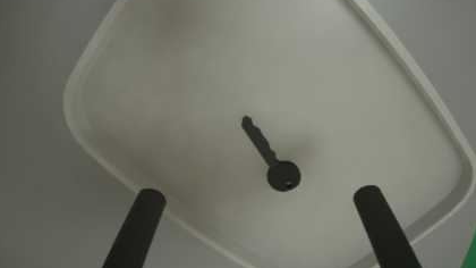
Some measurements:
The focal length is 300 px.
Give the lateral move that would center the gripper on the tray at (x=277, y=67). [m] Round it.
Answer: 0.01 m to the right
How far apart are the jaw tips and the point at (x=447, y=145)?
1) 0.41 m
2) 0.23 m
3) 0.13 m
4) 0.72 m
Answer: 3)
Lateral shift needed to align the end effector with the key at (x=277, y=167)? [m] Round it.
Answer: 0.01 m to the right
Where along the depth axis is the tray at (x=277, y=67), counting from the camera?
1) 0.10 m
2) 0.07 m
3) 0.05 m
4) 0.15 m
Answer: 4)
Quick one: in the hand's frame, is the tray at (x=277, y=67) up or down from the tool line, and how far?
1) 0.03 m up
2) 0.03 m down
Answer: 1)
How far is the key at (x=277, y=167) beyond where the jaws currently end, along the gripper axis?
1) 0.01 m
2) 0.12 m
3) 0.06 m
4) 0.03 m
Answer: 3)
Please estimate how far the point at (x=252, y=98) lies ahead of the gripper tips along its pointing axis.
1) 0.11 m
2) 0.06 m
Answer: 2)
